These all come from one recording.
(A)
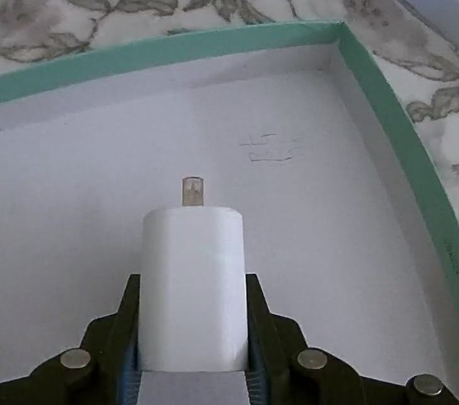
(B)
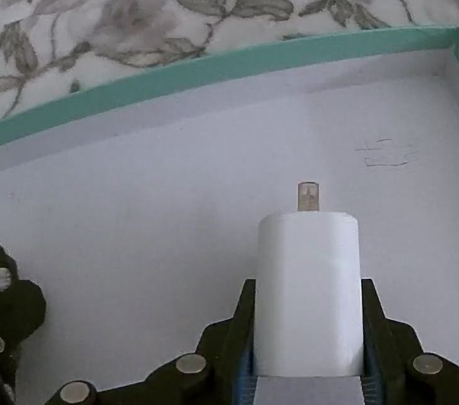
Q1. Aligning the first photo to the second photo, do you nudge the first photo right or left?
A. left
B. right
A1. B

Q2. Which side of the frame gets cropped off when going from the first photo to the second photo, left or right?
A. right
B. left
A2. A

